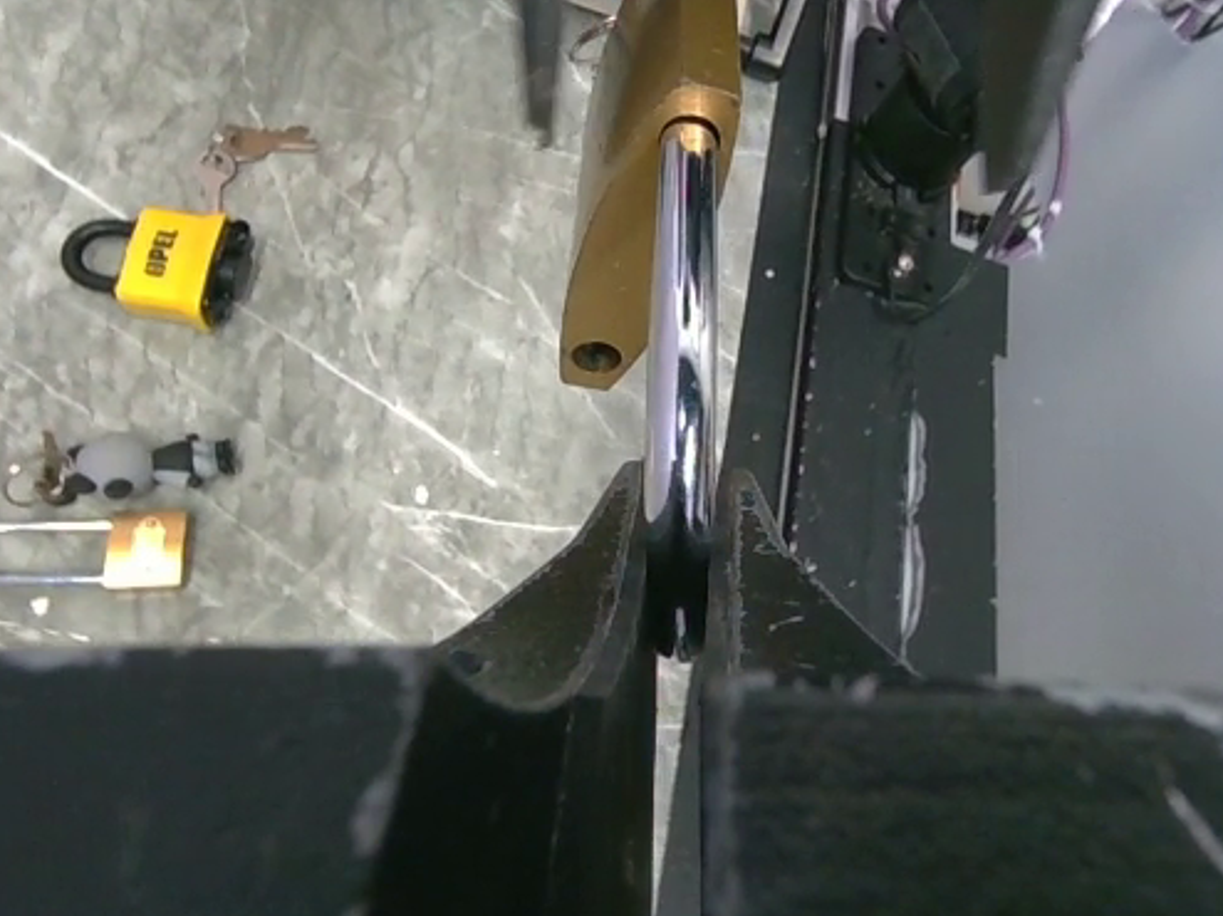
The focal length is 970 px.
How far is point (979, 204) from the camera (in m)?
0.606
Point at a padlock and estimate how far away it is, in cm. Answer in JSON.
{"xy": [186, 268], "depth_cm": 39.9}
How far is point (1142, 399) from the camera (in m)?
0.596
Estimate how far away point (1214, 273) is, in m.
0.671
